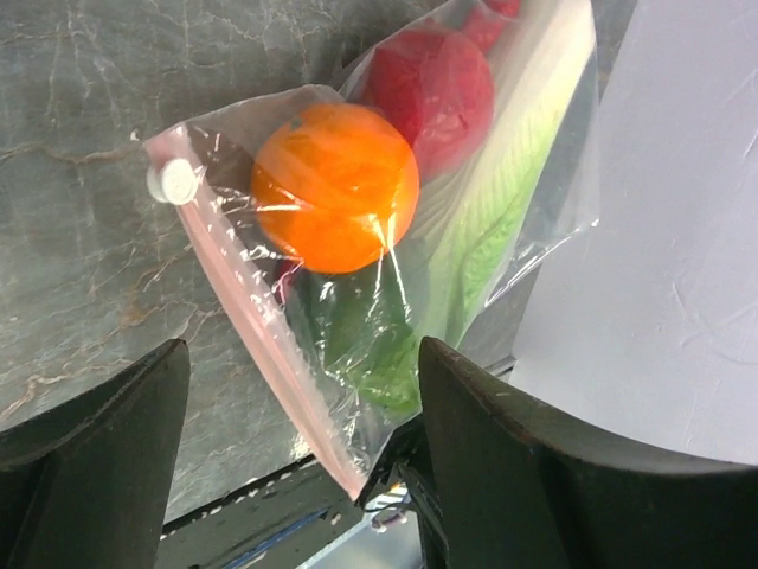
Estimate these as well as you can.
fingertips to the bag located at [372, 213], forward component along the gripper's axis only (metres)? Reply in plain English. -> Projected onto the approach axis, the distance from the fingertips to the bag comes to 0.08 m.
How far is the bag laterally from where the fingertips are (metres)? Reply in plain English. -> The left/right gap between the gripper fingers and the bag measures 0.03 m right.
